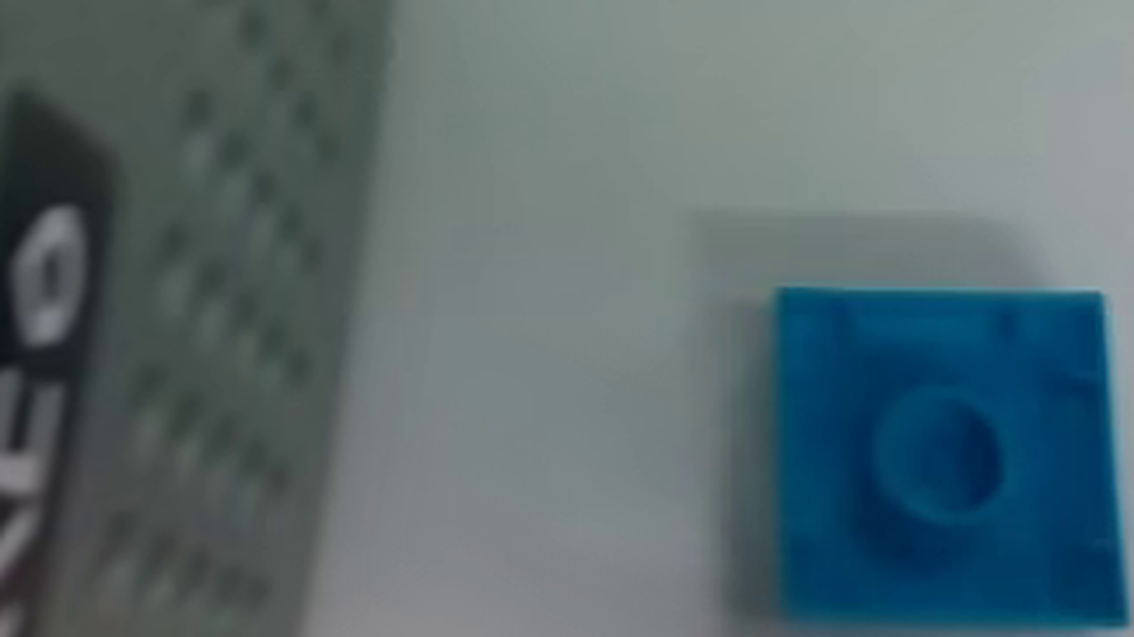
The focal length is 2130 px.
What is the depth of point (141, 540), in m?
0.15
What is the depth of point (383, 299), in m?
0.23
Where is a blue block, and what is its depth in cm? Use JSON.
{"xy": [946, 418], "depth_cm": 20.9}
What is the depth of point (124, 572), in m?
0.15
